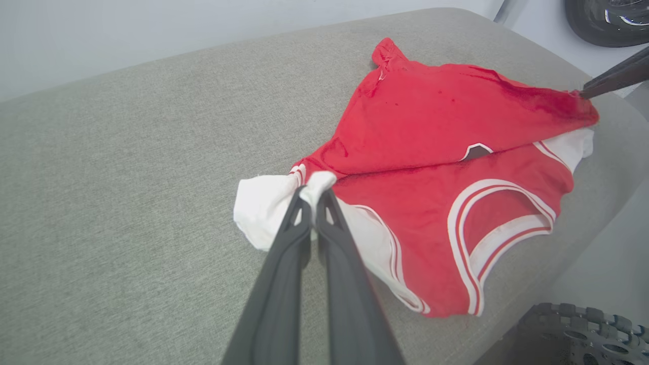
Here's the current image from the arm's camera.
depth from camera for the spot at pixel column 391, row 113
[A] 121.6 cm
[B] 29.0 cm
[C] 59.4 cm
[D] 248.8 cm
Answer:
B
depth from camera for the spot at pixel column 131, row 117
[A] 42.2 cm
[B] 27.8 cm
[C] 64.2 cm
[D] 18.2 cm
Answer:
B
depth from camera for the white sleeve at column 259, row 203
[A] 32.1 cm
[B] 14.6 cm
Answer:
B
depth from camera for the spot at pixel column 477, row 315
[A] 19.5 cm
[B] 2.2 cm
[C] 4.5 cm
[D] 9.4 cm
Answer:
A
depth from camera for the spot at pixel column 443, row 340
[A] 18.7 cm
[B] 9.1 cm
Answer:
A
